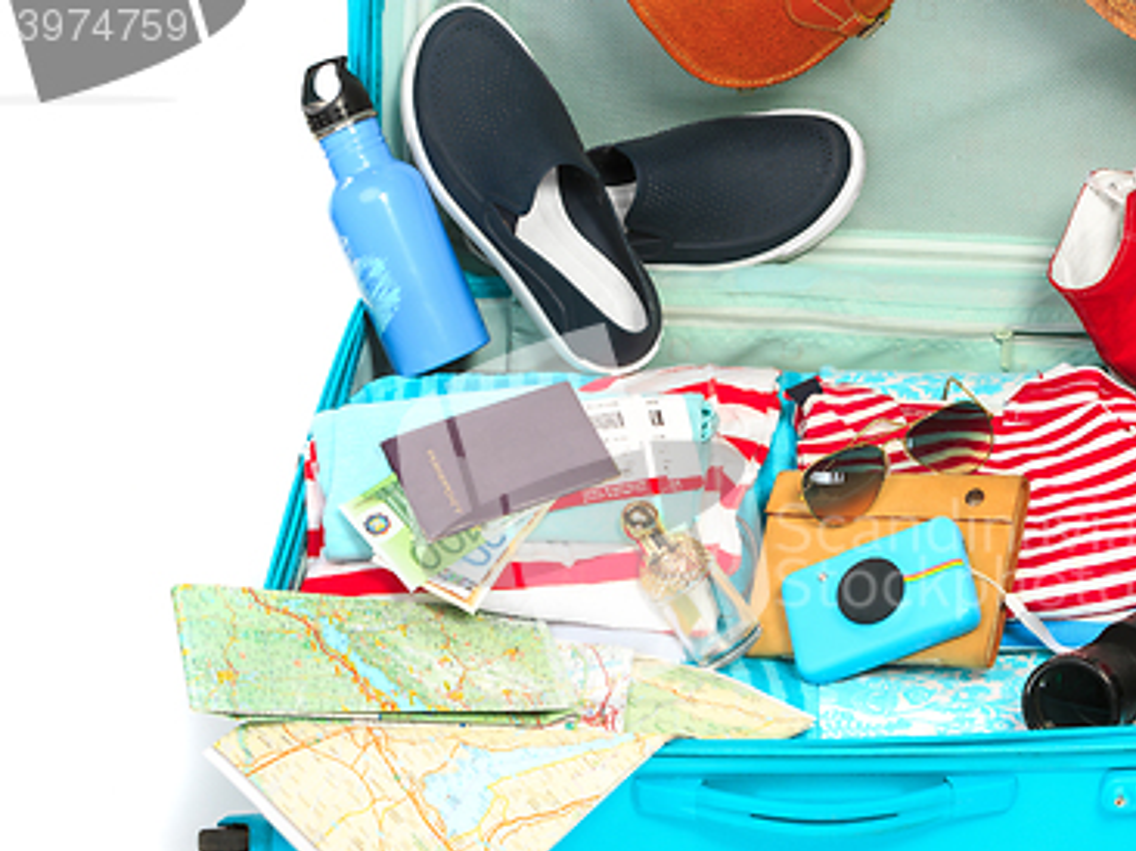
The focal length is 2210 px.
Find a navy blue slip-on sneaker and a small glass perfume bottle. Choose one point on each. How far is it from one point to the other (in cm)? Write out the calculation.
Navy blue slip-on sneaker: at (734, 187), depth ≈ 149.8 cm
Small glass perfume bottle: at (690, 591), depth ≈ 130.6 cm
Offset in the image plane ≈ 26.7 cm
Depth offset = 149.8 - 130.6 = 19.2 cm
Total distance = √(offset in the image plane² + depth offset²) = √(26.7² + 19.2²) = 32.9 cm
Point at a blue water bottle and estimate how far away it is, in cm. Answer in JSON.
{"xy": [392, 234], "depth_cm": 141.3}
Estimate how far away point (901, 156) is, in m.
1.498
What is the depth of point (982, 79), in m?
1.466
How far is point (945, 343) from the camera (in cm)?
152.6
